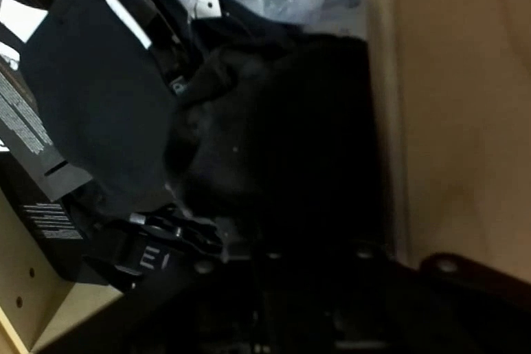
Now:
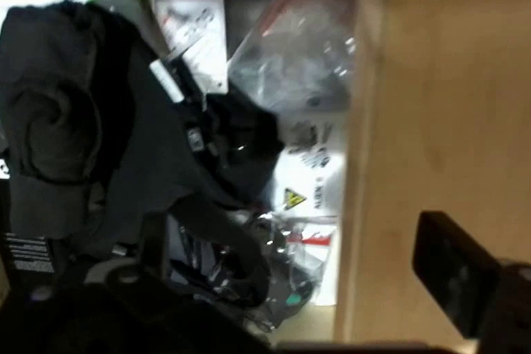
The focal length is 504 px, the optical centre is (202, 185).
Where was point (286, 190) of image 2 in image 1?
hidden
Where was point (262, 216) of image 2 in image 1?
hidden
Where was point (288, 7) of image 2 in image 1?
out of view
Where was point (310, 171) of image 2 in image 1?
hidden
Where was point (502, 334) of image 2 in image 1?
on the gripper
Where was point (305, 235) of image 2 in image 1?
hidden
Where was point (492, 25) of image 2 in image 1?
out of view
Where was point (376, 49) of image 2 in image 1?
out of view
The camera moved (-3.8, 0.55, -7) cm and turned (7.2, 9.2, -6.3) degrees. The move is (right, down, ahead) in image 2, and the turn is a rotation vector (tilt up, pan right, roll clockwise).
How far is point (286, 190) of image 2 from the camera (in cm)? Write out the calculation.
In image 1: hidden, so can't triangulate
Depth ≈ 37.6 cm
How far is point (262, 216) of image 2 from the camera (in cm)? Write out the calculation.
In image 1: hidden, so can't triangulate
Depth ≈ 38.3 cm
